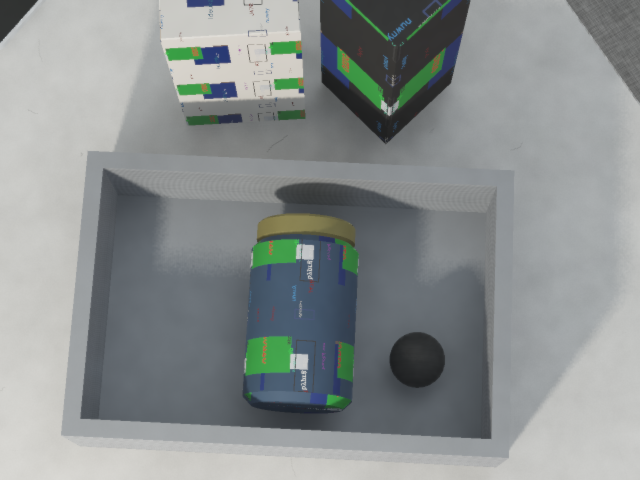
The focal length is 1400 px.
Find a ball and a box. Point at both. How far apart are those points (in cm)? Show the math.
Ball: pixel (417, 359), depth ≈ 98.3 cm
Box: pixel (234, 59), depth ≈ 94.2 cm
Offset across the image ≈ 24.1 cm
Depth offset = 98.3 - 94.2 = 4.1 cm
Distance = √(offset across the image² + depth offset²) = √(24.1² + 4.1²) = 24.4 cm
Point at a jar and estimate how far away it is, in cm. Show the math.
Location: (301, 315)
Opposite edges: (296, 412), (308, 214)
Size in pixels = √((308 - 296)² + (412 - 214)²) = 198 px
True size ≈ 13.9 cm
Distance = focal length · true size / size in pixels = 1400 · 13.9 / 198 = 98.3 cm
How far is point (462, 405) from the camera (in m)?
1.014
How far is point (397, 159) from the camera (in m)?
1.062
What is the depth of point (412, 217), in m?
1.048
